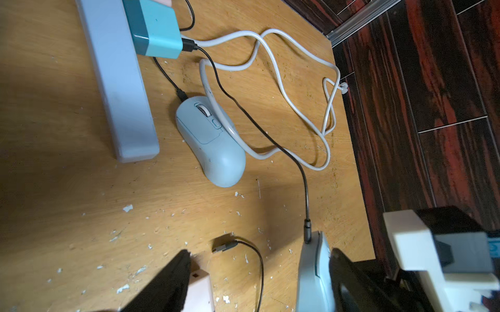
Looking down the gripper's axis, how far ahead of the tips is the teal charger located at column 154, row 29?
about 14.3 centimetres
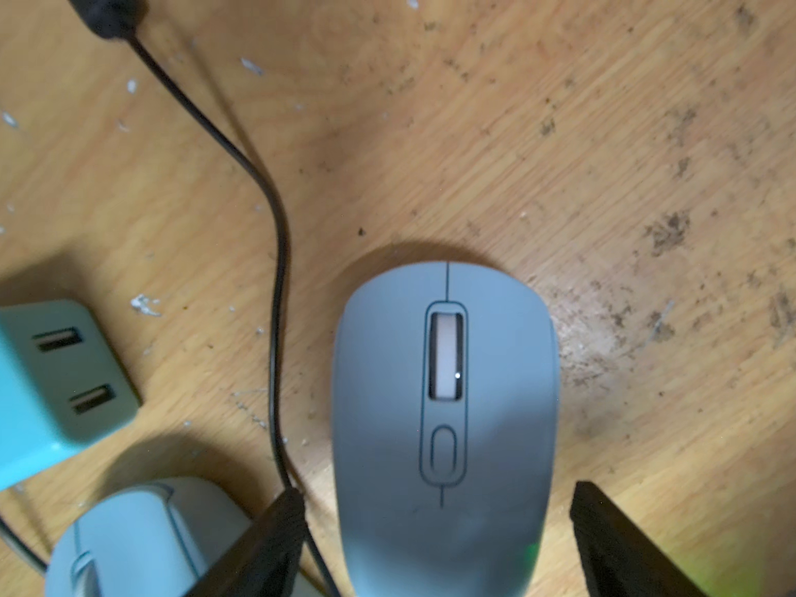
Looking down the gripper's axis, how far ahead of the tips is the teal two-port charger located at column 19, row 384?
about 0.9 centimetres
